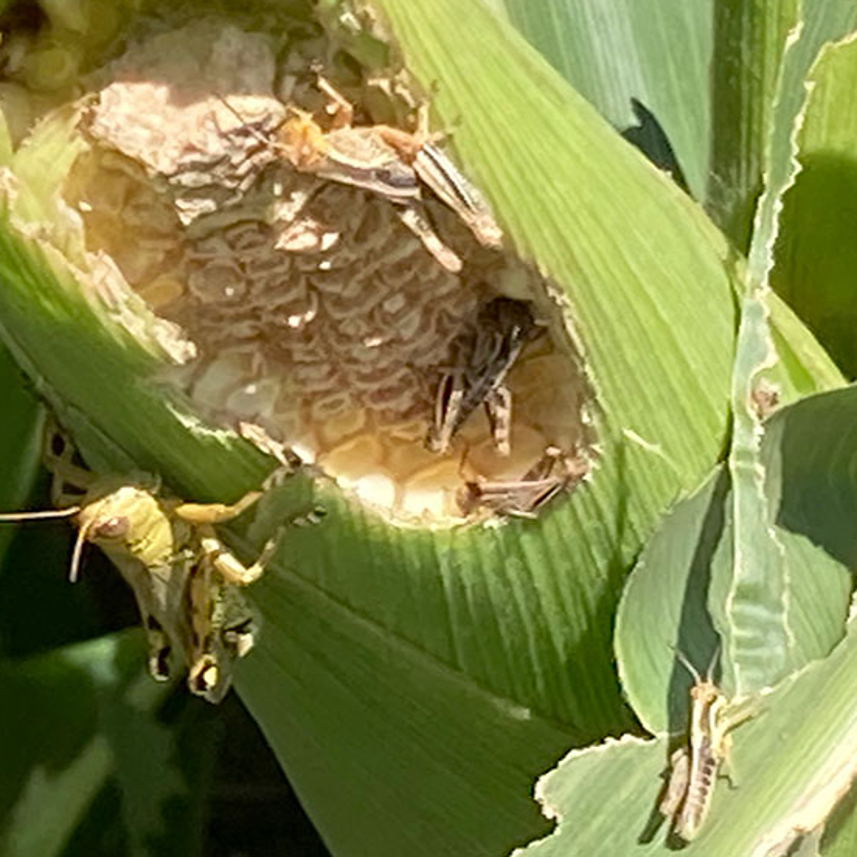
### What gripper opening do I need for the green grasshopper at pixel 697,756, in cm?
0.6 centimetres

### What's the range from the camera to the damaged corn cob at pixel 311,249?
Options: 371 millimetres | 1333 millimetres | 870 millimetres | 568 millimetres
371 millimetres

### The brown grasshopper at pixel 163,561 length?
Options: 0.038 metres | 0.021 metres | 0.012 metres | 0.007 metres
0.038 metres

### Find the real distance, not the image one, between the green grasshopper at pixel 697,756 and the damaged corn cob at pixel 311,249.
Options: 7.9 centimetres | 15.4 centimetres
7.9 centimetres

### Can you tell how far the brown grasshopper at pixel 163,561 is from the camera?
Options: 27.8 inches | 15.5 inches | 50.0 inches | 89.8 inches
15.5 inches

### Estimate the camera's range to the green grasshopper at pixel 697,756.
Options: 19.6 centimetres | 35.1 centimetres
35.1 centimetres

